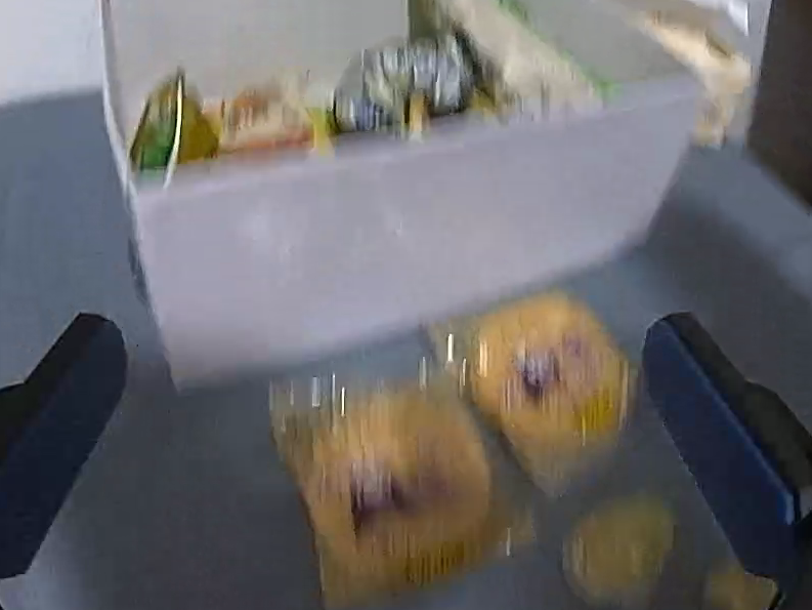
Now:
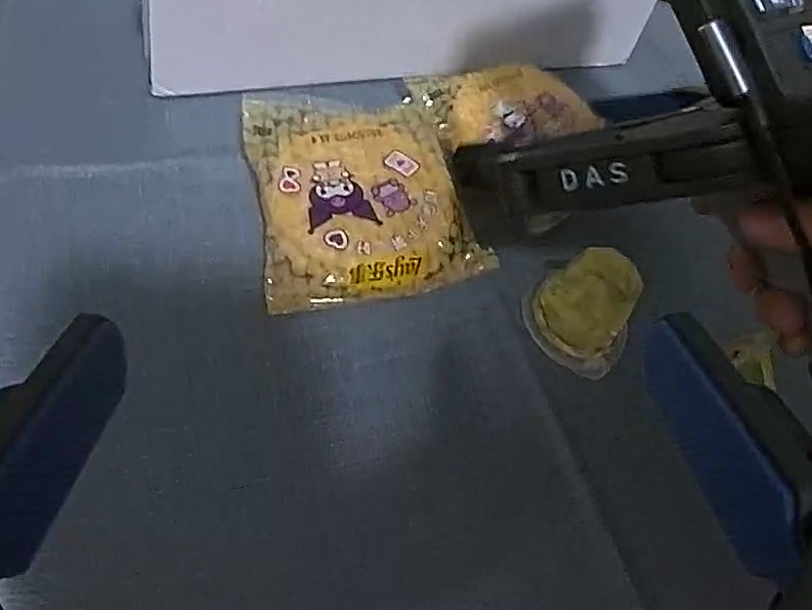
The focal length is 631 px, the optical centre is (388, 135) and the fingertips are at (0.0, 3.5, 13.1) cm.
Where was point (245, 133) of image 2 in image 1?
[277, 437]
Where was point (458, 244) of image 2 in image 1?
[496, 521]
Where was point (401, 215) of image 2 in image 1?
[440, 502]
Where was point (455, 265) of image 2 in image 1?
[495, 541]
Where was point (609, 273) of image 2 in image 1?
[642, 512]
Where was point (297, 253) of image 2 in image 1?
[347, 559]
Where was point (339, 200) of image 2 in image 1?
[379, 497]
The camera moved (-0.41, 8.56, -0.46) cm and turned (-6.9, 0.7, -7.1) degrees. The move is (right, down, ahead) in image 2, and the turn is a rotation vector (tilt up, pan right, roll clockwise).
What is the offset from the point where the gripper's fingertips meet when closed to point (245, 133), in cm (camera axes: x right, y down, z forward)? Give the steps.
In image 1: (277, 437)
Lens distortion: too large to triangulate
Estimated depth ~ 24.3 cm
Right of the camera = (x - centre x) * depth / focal length = (245 - 388) * 24.3 / 631 = -5.5 cm
Down from the camera = (y - centre y) * depth / focal length = (133 - 135) * 24.3 / 631 = -0.1 cm
Offset = (right, down, depth) - fingertips = (-5.5, -0.1, 24.3) - (0.0, 3.5, 13.1) = (-5.5, -3.6, 11.2) cm
Between the fingers? no
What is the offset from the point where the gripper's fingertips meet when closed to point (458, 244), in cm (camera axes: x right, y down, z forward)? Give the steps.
In image 1: (496, 521)
Lens distortion: too large to triangulate
Estimated depth ~ 23.3 cm
Right of the camera = (x - centre x) * depth / focal length = (458 - 388) * 23.3 / 631 = 2.6 cm
Down from the camera = (y - centre y) * depth / focal length = (244 - 135) * 23.3 / 631 = 4.0 cm
Offset = (right, down, depth) - fingertips = (2.6, 4.0, 23.3) - (0.0, 3.5, 13.1) = (2.6, 0.5, 10.2) cm
Between the fingers? no
